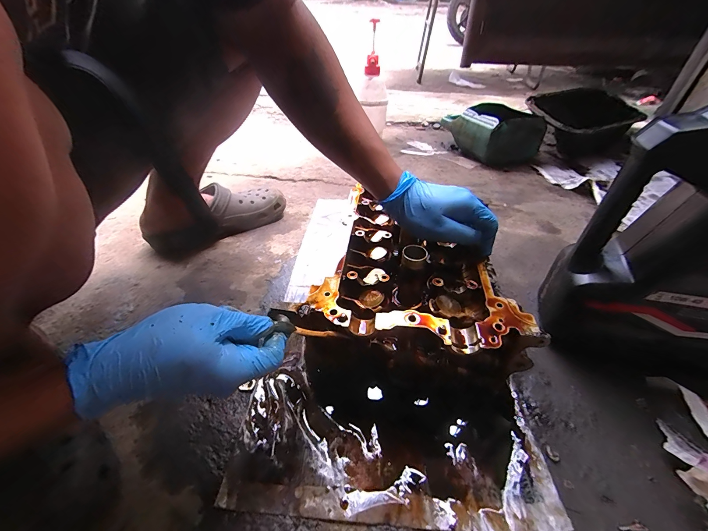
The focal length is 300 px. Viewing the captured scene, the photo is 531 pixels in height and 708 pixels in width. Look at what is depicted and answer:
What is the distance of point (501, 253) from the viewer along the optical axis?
1.847ft

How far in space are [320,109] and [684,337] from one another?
474 mm

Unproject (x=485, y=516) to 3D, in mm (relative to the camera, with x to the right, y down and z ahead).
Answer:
(119, 227, 272)

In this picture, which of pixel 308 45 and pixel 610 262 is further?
pixel 610 262

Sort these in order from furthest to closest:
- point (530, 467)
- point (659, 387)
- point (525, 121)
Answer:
1. point (525, 121)
2. point (659, 387)
3. point (530, 467)

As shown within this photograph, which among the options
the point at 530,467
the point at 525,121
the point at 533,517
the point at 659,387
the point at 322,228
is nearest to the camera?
the point at 533,517

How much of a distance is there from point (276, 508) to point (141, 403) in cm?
20.2

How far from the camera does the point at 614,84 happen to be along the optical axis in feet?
5.33

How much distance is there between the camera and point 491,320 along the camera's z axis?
30.2cm

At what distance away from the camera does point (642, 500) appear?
0.28m

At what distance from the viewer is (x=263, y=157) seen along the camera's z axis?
1.37 m

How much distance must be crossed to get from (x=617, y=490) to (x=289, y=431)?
329mm

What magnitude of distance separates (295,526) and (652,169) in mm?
457

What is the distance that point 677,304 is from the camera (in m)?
0.31

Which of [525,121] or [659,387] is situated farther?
[525,121]

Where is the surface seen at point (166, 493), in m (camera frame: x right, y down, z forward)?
(-0.180, 0.219, 0.289)

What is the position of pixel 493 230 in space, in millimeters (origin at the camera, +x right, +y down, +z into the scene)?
(162, -40, 349)

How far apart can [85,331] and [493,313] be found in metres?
0.55

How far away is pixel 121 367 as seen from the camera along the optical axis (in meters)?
0.20

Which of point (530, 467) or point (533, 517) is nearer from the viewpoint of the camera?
point (533, 517)

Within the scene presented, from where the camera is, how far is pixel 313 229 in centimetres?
62.0

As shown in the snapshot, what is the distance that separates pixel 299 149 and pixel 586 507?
1340 millimetres

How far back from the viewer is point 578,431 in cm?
33.3
